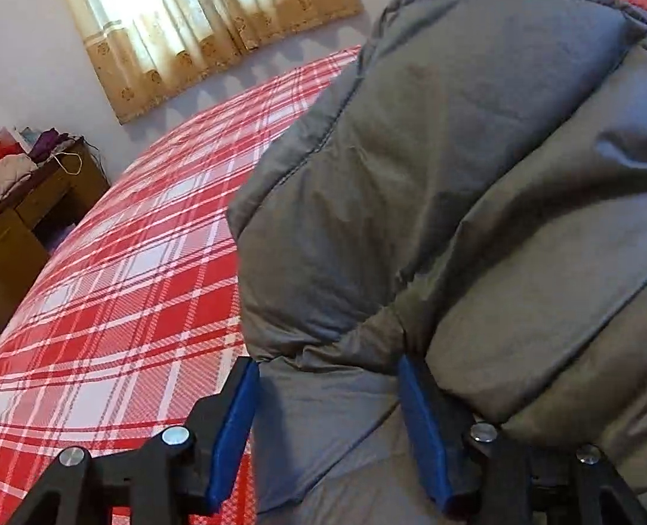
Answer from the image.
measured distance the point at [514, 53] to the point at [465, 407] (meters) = 0.093
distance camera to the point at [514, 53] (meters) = 0.075
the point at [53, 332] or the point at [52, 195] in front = point at [53, 332]
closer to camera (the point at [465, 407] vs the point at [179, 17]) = point at [465, 407]
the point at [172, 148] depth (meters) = 0.794
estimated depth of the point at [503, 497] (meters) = 0.052
